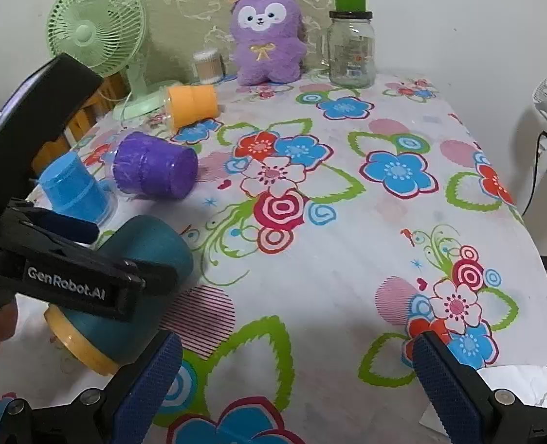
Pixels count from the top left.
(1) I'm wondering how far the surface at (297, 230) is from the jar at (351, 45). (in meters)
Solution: Around 0.367 meters.
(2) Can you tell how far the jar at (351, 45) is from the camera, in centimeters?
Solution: Around 42.4 centimeters.
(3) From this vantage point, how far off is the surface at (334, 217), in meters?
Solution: Approximately 0.251 meters.
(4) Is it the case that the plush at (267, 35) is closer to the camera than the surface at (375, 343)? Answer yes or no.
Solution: no
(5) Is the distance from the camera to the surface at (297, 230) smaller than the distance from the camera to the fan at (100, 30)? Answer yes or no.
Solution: yes
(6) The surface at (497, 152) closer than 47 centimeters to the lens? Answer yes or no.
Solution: no
